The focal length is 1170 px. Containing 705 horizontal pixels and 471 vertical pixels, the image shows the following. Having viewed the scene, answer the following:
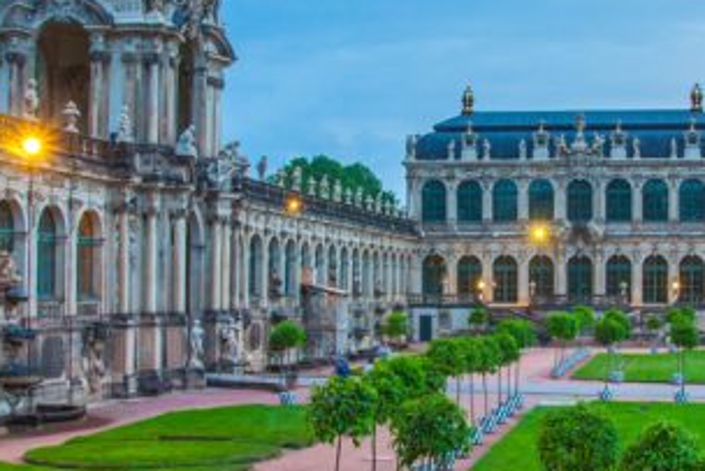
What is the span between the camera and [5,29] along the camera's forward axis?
1887 inches

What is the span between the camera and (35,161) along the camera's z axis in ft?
122

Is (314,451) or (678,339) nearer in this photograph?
(314,451)

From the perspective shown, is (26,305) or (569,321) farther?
(569,321)

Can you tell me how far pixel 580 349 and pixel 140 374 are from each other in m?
38.1

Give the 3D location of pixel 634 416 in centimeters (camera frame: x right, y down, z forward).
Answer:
(918, 590, 3738)

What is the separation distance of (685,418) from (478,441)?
779 centimetres

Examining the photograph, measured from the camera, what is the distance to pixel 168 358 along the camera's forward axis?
45.7 m

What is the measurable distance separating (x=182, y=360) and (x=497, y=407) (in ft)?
45.7

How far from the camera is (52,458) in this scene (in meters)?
27.8

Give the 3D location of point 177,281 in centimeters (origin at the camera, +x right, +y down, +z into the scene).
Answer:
(-673, 181, 4602)

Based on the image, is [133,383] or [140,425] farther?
[133,383]

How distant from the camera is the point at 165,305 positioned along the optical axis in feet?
149

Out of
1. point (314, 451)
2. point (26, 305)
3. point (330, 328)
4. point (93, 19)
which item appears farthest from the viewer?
point (330, 328)

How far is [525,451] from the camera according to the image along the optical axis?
30.0m

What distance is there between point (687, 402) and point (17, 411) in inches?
889

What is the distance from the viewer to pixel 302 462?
91.6 feet

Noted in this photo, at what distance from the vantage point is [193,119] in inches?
2030

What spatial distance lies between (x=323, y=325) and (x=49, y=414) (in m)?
27.9

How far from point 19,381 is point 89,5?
18.3 metres

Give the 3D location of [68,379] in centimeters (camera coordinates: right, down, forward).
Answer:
(-931, 475, 3939)

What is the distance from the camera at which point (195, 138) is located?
51.2m

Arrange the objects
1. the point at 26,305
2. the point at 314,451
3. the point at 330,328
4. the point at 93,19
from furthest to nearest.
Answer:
the point at 330,328 > the point at 93,19 > the point at 26,305 > the point at 314,451
